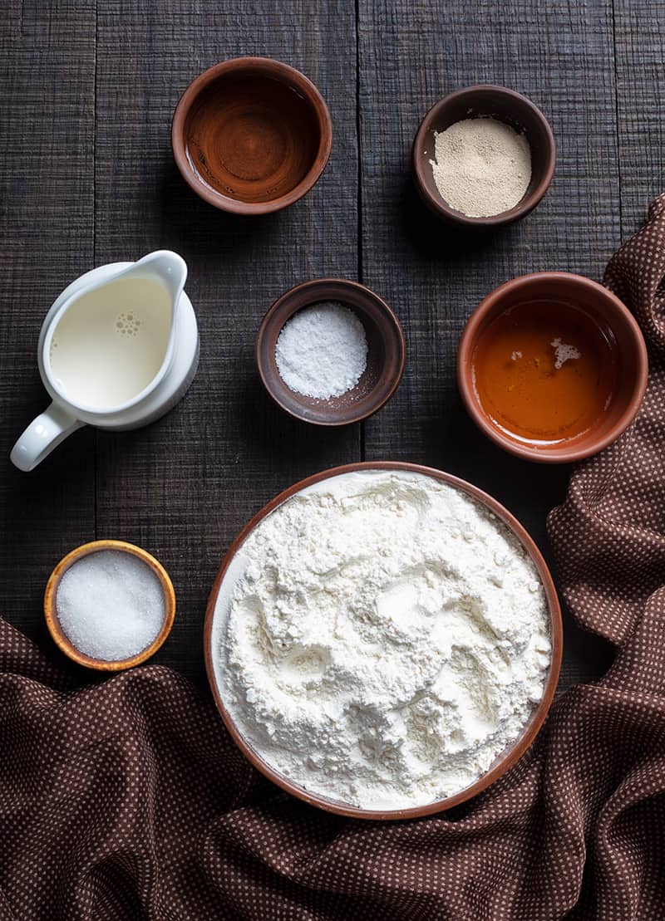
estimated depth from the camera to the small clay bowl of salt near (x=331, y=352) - 82.1 centimeters
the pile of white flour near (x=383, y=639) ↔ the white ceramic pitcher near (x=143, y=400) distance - 17.9 centimeters
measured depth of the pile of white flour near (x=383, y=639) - 75.9 centimeters
